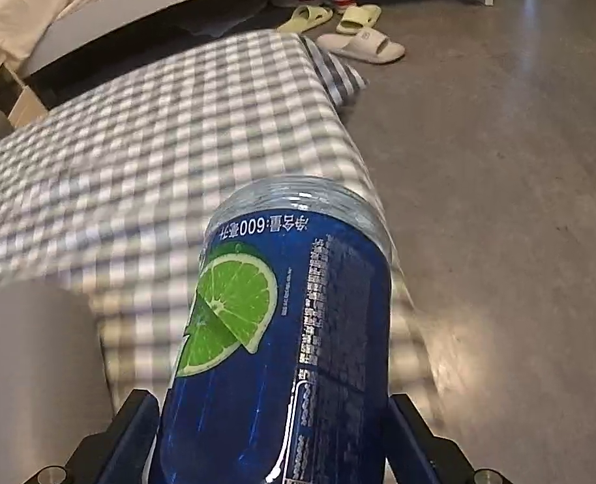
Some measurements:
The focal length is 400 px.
Input: Point x=454, y=23 or the lime label at x=284, y=364: which one is farther away from the camera?
Output: point x=454, y=23
Input: What's the distance to point x=546, y=395 from the camera position? Roughly is fine.
Output: 568 millimetres
Input: Camera distance of point x=542, y=74? Roughly is fine.
Output: 1022 millimetres
Input: If I drew a straight line from point x=244, y=363 to the lime label at x=284, y=364, how long would it be? Roughly is fine.
Output: 10 millimetres
Input: Could you estimate how far point x=394, y=48 is from the camera? Roughly is fine.
Output: 1131 millimetres
Input: i need the depth for point x=305, y=326
Roughly is fine.
Output: 99 millimetres
